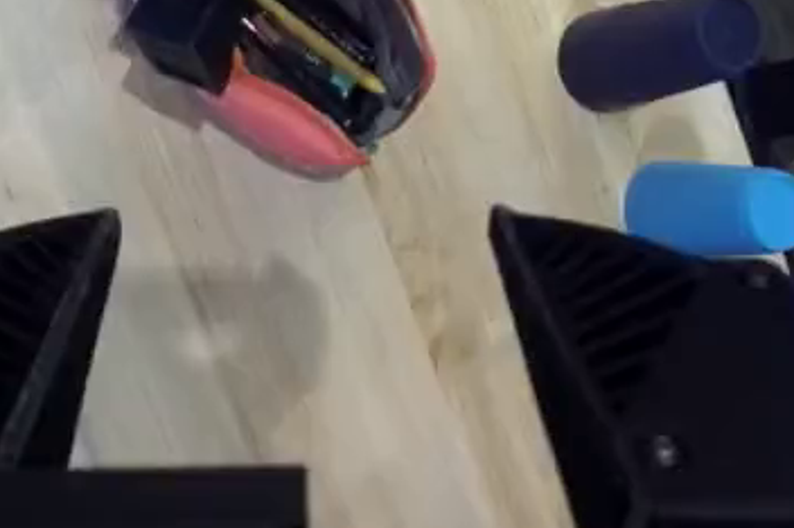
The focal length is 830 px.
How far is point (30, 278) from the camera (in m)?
0.155
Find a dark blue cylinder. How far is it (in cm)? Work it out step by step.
Location: (653, 48)
Endpoints: (559, 71), (759, 26)
Size in pixels = sqrt((759 - 559)^2 + (71 - 26)^2) = 205 px
Real size: about 13.3 cm
Depth = focal length * real size / size in pixels = 830 * 13.3 / 205 = 53.8 cm
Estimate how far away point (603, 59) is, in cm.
56.3
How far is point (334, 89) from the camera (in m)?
0.519
